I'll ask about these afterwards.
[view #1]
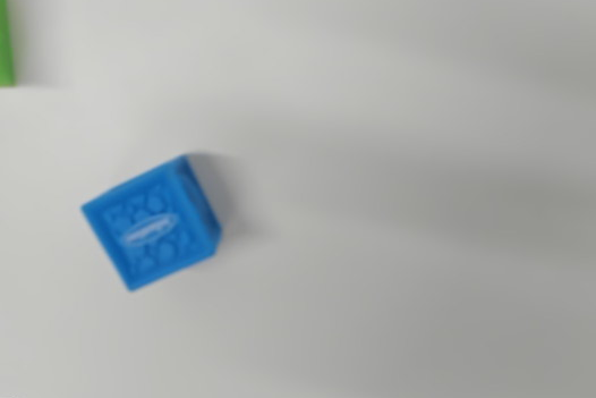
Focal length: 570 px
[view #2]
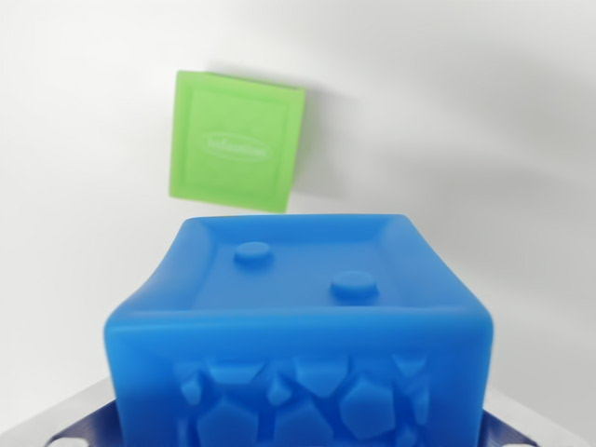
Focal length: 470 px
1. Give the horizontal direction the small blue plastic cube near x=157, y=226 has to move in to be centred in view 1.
Right.
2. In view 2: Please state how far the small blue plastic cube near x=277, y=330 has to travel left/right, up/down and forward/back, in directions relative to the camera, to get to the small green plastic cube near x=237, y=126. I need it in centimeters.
Left by 2.6 centimetres, up by 5.8 centimetres and forward by 13.4 centimetres.
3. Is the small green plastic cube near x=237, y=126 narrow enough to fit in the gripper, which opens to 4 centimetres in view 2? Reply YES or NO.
NO.
